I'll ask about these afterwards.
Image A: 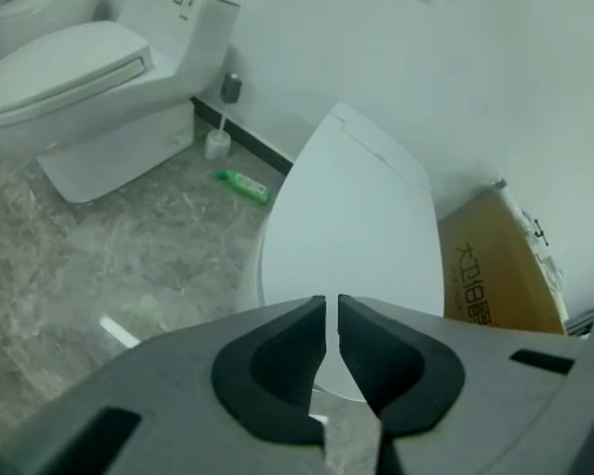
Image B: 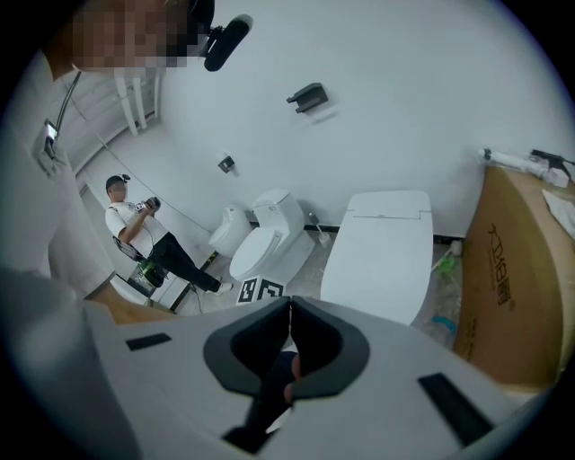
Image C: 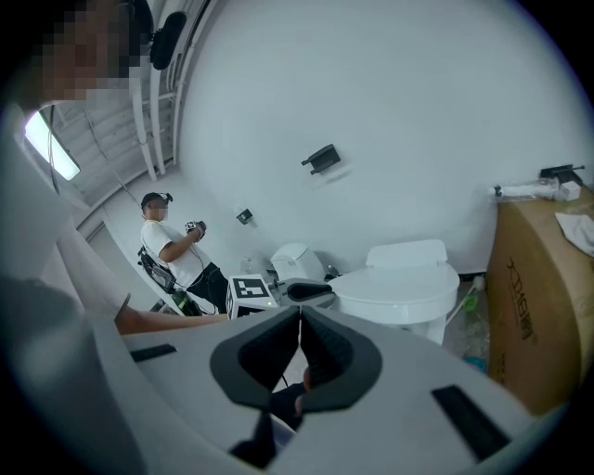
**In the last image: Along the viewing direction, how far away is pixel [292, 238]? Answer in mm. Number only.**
1371

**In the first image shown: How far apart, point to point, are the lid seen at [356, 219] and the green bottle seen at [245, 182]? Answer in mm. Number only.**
619

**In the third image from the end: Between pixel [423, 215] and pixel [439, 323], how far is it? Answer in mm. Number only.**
455

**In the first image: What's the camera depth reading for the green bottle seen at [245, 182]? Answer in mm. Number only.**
803

